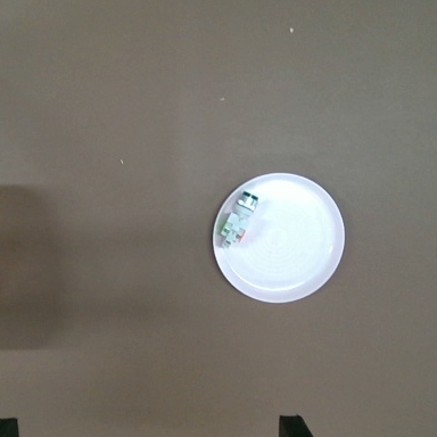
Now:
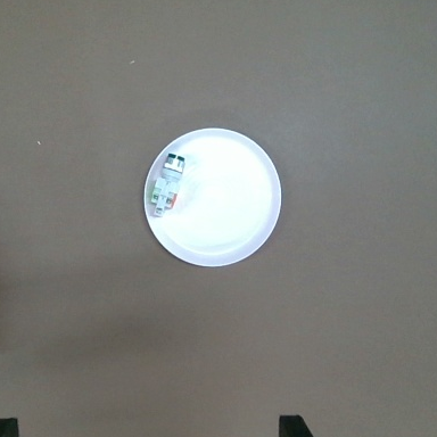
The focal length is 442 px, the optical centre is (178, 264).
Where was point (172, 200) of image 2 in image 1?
[240, 236]
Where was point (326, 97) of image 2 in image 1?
[401, 159]
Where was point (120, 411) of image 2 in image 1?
[156, 420]
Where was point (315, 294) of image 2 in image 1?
[359, 341]
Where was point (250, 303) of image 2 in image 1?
[296, 340]
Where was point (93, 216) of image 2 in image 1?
[162, 238]
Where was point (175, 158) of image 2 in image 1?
[249, 197]
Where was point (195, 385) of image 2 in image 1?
[231, 407]
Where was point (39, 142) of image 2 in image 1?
[122, 161]
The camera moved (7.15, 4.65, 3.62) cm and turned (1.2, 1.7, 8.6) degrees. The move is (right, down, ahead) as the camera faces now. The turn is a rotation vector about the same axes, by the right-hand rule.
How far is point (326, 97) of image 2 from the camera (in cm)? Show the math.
In image 1: (401, 159)
Lens distortion: small
With the camera's turn undone = (401, 159) rotated by (-1.2, -1.7, -8.6) degrees = (367, 140)
Shift in y = 140 - 97 = 43 px
Pixels from centre = 140 - 264 = -124 px
Depth = (focal length * move down - pixels from centre * move ahead) / shift = (442 * 4.65 - (-124) * 3.62) / 43 = (2055.3 - (-448.88)) / 43 = 2504.18 / 43 = 58.2 cm
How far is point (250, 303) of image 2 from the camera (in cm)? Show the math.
In image 1: (296, 340)
Lens distortion: small
With the camera's turn undone = (296, 340) rotated by (-1.2, -1.7, -8.6) degrees = (293, 331)
Shift in x = 293 - 250 = 43 px
Pixels from centre = 293 - 178 = 115 px
Depth = (focal length * move right - pixels from centre * move ahead) / shift = (442 * 7.15 - 115 * 3.62) / 43 = (3160.3 - 416.3) / 43 = 2744 / 43 = 63.8 cm
